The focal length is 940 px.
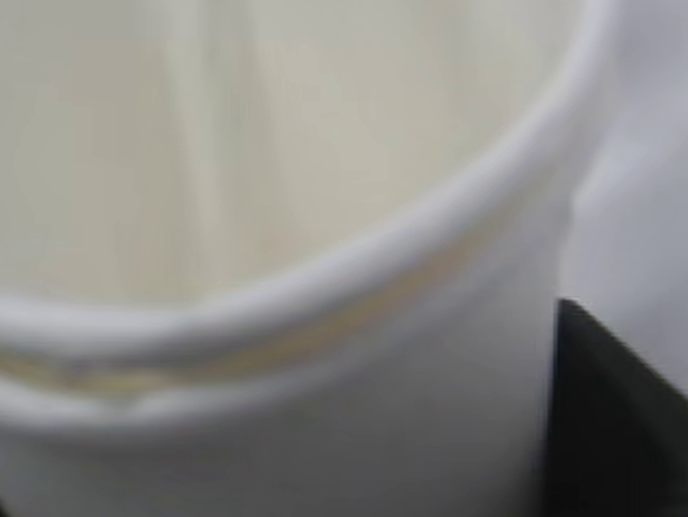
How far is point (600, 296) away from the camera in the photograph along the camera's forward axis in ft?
0.726

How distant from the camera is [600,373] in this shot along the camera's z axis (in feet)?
0.308

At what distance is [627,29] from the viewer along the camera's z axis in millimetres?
308

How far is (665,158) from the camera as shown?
25.5cm

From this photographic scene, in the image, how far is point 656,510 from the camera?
84 mm

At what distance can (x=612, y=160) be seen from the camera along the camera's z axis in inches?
10.17

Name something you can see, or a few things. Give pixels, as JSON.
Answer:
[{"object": "cup", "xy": [221, 216]}]
